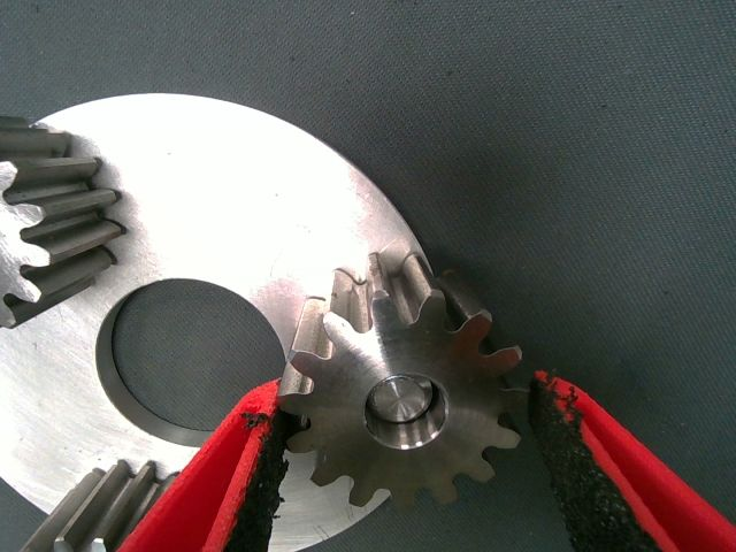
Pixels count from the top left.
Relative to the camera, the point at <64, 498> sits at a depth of 11.6 centimetres.
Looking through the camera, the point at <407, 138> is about 11.0 centimetres away.
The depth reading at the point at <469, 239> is 11.7 centimetres.
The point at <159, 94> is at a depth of 9.9 centimetres.
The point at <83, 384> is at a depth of 11.8 centimetres.
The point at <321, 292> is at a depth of 11.3 centimetres.
